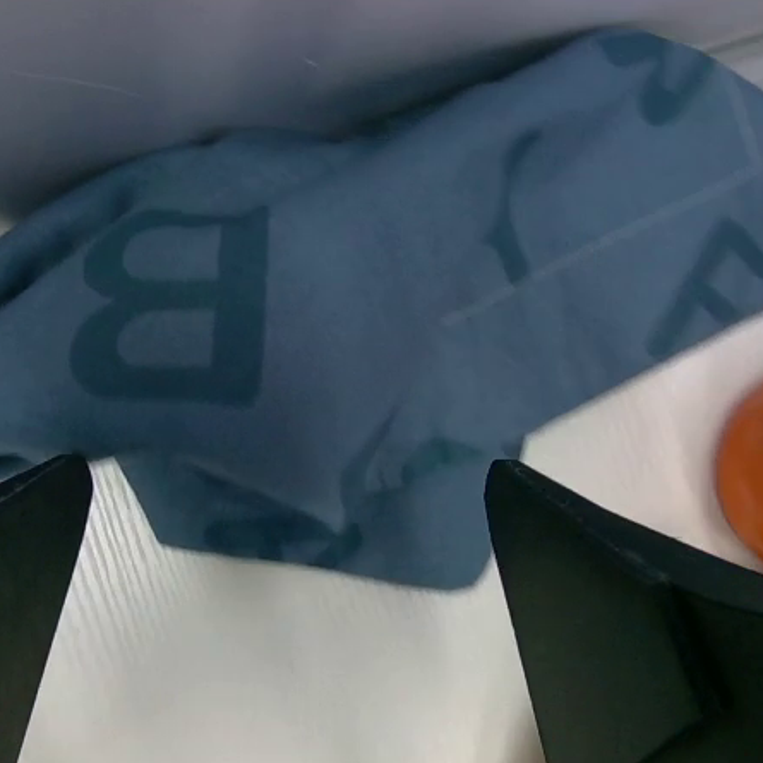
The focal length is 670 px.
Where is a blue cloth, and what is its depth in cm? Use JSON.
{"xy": [306, 330], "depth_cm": 17.8}
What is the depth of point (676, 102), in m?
0.237
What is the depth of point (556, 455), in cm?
25.3
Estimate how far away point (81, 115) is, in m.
0.163
